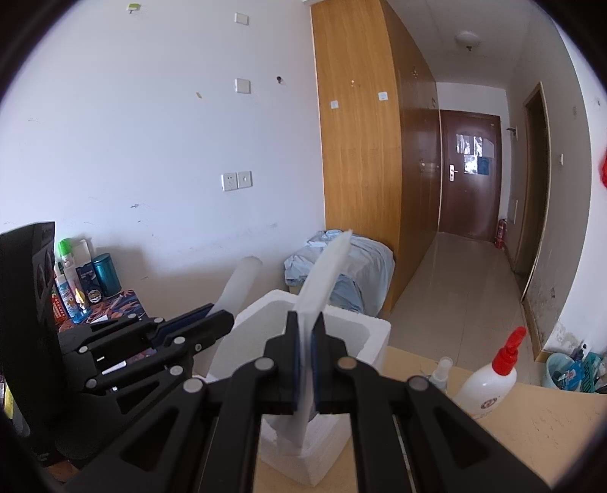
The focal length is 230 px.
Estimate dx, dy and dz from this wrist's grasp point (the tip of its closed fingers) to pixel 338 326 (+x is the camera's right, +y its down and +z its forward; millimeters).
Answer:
(40, 45, 138)

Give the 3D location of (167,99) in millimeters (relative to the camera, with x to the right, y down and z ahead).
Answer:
(-578, -669, 678)

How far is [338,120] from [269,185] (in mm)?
702

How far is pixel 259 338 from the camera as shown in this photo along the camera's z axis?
292 mm

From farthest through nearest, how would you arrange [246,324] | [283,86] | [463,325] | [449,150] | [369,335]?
[449,150] → [463,325] → [283,86] → [246,324] → [369,335]

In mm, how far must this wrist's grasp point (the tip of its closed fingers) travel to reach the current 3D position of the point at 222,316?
60

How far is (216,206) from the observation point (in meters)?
1.03

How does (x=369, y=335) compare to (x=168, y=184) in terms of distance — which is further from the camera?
(x=168, y=184)

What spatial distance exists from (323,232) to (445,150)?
2.79 m

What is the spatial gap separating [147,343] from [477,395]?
1.027 feet

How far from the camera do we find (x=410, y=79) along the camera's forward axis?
127.7 cm

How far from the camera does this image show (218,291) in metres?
1.14

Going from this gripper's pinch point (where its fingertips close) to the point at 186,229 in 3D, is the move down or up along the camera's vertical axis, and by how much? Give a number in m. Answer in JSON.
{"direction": "up", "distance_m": 0.164}

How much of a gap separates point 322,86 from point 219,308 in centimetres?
174.0

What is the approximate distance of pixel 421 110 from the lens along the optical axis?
159.6cm

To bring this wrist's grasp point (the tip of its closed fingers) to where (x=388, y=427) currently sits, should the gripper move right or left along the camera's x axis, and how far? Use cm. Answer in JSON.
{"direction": "right", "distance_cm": 2.1}

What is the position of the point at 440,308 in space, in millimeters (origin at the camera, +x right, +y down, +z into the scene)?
(1106, 408, 1623)

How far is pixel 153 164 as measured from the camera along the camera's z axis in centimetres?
73.8

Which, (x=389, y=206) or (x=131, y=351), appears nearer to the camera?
(x=131, y=351)

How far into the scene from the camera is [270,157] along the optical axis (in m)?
1.22

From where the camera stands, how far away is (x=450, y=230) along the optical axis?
326.8 cm

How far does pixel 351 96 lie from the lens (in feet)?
4.10

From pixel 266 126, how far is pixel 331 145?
1.787ft

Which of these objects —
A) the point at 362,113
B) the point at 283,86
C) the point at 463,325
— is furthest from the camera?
the point at 463,325

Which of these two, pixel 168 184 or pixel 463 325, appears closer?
pixel 168 184

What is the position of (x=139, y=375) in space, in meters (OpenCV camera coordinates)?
(-0.083, 0.059, 0.084)

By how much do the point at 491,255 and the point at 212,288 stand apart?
3.37m
